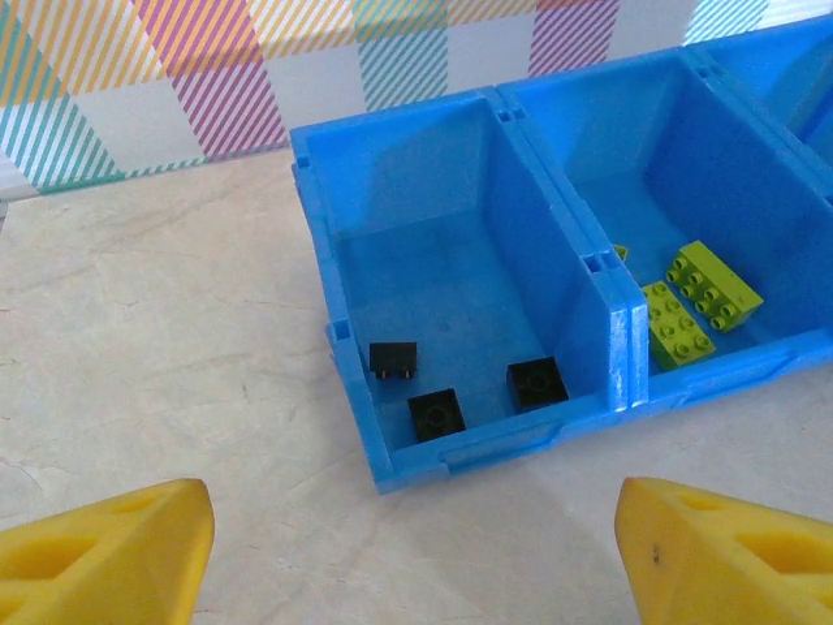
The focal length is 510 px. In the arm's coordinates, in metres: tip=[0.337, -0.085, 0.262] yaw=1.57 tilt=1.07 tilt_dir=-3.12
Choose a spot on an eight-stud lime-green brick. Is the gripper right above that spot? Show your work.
Eight-stud lime-green brick: at (721, 296)
Spot straight below the gripper: (427, 619)
Offset right in the picture ≈ 0.214 m
Offset up in the picture ≈ 0.191 m
Picture right, in the arm's axes = (cos(yaw), sin(yaw)) = (cos(1.57), sin(1.57)) = (0.001, 1.000)
Picture up, in the arm's axes = (-sin(yaw), cos(yaw)) = (-1.000, 0.001)
Move = offset right × picture right + offset up × picture up = 0.214 × (0.001, 1.000) + 0.191 × (-1.000, 0.001) = (-0.191, 0.214) m
Goal = tip + move = (0.337, -0.085) + (-0.191, 0.214) = (0.146, 0.129) m
Distance to move = √((-0.191)² + 0.214²) = 0.287 m
Lined up (within 0.02 m)? 0.287 ≥ 0.02, so no
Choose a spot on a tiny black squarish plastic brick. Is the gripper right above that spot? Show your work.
Tiny black squarish plastic brick: at (435, 410)
Spot straight below the gripper: (427, 619)
Offset right in the picture ≈ 0.008 m
Offset up in the picture ≈ 0.116 m
Picture right, in the arm's axes = (cos(yaw), sin(yaw)) = (cos(1.57), sin(1.57)) = (0.001, 1.000)
Picture up, in the arm's axes = (-sin(yaw), cos(yaw)) = (-1.000, 0.001)
Move = offset right × picture right + offset up × picture up = 0.008 × (0.001, 1.000) + 0.116 × (-1.000, 0.001) = (-0.116, 0.008) m
Goal = tip + move = (0.337, -0.085) + (-0.116, 0.008) = (0.221, -0.077) m
Distance to move = √((-0.116)² + 0.008²) = 0.116 m
Lined up (within 0.02 m)? 0.116 ≥ 0.02, so no
